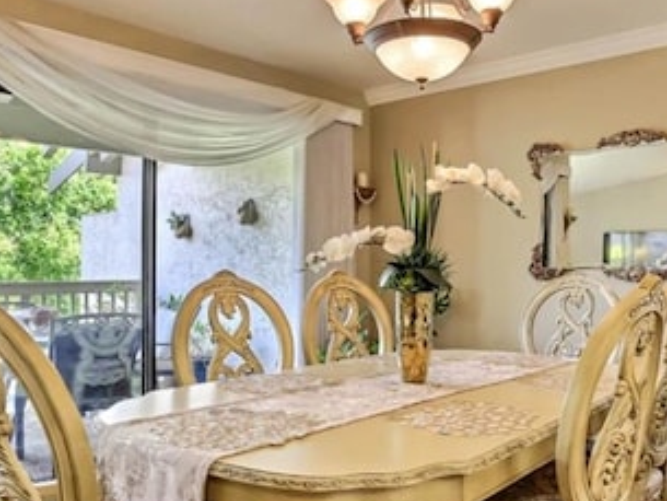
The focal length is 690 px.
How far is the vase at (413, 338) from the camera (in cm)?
218.0
